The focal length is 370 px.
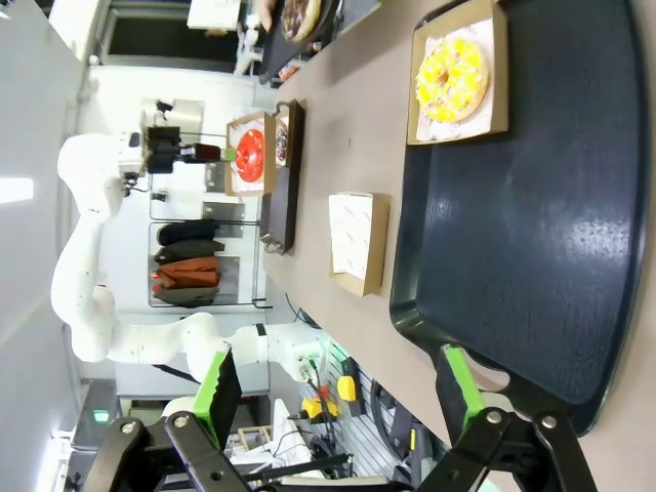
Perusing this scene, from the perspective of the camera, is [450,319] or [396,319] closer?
[450,319]

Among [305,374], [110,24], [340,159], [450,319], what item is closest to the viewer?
[450,319]

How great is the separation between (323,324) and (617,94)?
625mm

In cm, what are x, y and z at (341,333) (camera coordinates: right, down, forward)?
(2.2, 13.9, 64.4)

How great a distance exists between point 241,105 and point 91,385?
4.201 m

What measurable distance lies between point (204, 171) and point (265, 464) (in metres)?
3.800

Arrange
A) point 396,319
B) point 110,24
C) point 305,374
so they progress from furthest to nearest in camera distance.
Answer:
point 110,24, point 305,374, point 396,319

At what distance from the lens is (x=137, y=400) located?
13.827ft

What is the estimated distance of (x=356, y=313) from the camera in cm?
59.7

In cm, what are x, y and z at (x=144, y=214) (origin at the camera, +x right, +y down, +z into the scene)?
(-216.2, -46.7, 395.7)

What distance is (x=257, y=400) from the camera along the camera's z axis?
441.0 cm

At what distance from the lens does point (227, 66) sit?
4.190 metres

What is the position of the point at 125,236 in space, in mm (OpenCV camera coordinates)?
(-2387, -217, 3908)

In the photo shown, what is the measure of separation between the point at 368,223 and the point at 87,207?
0.491 m

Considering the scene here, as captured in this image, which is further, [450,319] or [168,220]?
[168,220]

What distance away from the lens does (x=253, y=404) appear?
14.431ft

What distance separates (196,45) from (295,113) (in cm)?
428.1

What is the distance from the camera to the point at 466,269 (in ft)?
1.190

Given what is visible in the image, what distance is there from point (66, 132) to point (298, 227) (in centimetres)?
400.2

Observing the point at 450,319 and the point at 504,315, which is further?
the point at 450,319

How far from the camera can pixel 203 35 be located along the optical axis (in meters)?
4.038

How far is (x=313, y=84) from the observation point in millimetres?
801

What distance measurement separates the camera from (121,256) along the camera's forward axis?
3912 millimetres
